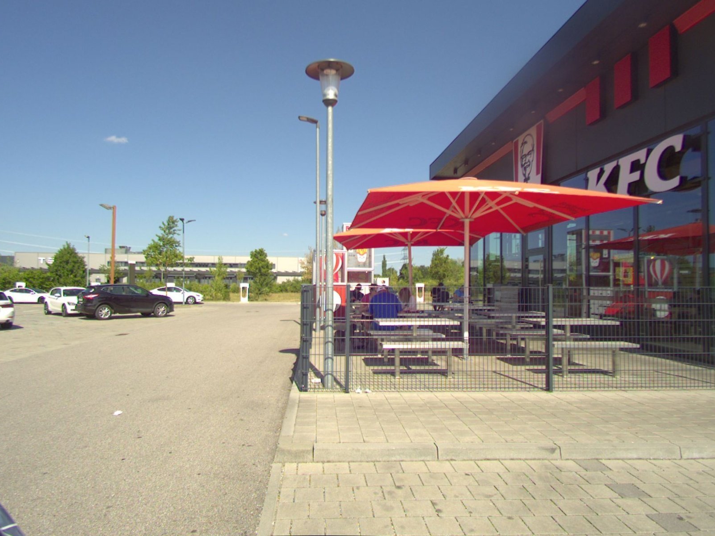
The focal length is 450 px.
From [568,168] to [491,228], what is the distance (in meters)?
3.69

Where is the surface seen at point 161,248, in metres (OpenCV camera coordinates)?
(-13.45, -1.32, 29.75)

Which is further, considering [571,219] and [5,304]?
[5,304]

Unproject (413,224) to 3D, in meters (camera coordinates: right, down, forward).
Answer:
(1.18, -0.90, 9.75)

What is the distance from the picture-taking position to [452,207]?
9.00m

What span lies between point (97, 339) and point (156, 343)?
3.17 m

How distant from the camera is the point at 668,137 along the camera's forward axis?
852cm

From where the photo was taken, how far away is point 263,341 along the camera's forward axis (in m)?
11.2

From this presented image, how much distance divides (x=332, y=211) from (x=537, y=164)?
9709mm

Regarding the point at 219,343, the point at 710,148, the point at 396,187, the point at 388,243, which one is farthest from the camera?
the point at 388,243

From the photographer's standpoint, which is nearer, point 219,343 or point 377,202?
point 377,202

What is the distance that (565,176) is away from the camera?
1227cm

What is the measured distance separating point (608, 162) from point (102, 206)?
24239 mm

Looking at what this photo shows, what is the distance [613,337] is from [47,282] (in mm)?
49317

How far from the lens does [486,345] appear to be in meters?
9.55

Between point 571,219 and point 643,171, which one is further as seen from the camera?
point 643,171

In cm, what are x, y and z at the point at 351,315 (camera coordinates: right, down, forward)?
(-8, 55, 536)

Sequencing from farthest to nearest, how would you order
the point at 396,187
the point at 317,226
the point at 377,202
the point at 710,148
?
the point at 317,226 > the point at 710,148 > the point at 377,202 > the point at 396,187

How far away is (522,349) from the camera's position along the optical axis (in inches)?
369

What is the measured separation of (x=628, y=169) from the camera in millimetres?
9651

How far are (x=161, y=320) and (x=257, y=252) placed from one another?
1101 inches

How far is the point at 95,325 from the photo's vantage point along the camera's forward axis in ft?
57.5

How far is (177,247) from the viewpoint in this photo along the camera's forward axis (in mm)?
30943
